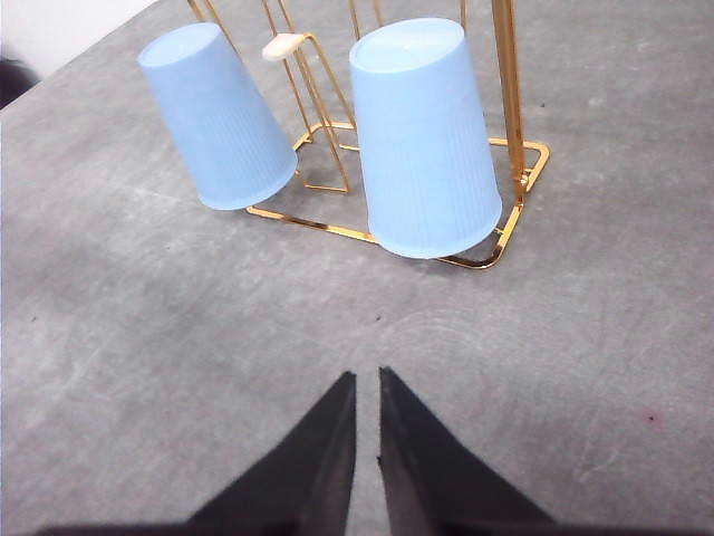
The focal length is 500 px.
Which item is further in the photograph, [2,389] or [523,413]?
[2,389]

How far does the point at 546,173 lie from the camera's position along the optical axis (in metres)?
0.373

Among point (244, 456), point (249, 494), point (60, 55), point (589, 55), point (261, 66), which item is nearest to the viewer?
point (249, 494)

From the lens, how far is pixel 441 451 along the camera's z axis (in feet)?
0.280

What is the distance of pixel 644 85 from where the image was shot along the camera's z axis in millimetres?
408

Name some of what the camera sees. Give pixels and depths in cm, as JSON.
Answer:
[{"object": "rack", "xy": [524, 184], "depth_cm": 34.8}]

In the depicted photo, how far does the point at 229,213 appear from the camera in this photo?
44.9cm

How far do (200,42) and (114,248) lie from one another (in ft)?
0.741

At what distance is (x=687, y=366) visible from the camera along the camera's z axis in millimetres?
256

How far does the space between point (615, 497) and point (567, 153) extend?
24.6 cm

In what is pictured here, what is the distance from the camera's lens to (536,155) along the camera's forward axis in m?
0.388

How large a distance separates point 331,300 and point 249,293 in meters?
0.069

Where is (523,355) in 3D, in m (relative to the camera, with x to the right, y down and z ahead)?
(0.088, 0.050, 0.283)

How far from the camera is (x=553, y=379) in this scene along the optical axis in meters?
0.270

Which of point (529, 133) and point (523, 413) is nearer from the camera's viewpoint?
point (523, 413)

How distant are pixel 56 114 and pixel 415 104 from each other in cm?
67.8

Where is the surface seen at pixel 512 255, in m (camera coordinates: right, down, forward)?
(0.096, -0.007, 0.332)

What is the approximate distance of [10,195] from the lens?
1.922ft
